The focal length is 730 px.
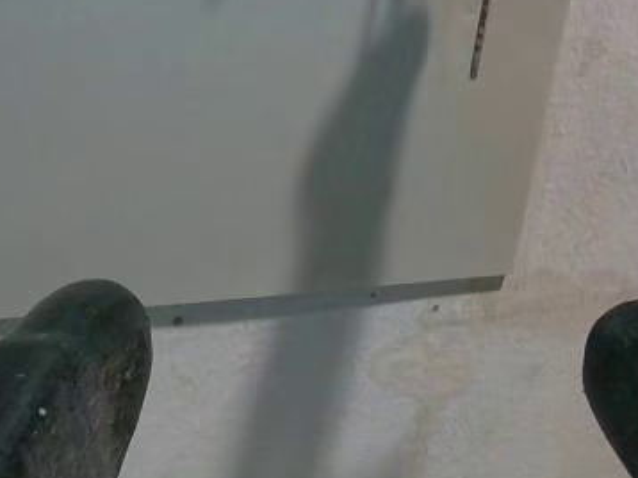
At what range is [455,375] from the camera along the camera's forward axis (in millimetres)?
348

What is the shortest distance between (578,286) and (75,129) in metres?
0.247

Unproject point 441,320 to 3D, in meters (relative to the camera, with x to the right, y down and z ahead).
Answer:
(0.056, 0.037, 0.330)

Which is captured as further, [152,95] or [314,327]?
[314,327]

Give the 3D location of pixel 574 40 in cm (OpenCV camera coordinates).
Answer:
(10.4, -8.0, 29.5)

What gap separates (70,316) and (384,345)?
0.249 meters

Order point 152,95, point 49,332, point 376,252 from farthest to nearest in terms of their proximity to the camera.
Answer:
point 376,252 → point 152,95 → point 49,332

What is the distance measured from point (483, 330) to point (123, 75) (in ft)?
0.665

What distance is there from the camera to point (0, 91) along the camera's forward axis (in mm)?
222

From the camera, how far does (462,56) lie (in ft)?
0.909

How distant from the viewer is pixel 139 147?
245 millimetres

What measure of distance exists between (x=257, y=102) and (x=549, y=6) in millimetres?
123

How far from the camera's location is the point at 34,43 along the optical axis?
0.221 metres

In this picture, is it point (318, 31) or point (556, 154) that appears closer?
point (318, 31)

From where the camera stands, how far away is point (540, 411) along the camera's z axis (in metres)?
0.383

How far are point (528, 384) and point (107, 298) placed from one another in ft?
1.038

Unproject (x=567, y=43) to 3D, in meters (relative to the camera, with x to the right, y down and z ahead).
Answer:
(0.101, -0.079, 0.295)

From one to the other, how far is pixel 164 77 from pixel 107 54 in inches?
0.76

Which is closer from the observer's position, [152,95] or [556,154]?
[152,95]

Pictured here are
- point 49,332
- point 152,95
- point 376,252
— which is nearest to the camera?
point 49,332

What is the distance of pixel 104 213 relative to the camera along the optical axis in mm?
249

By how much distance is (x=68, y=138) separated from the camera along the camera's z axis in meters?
0.235

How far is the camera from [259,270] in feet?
0.926
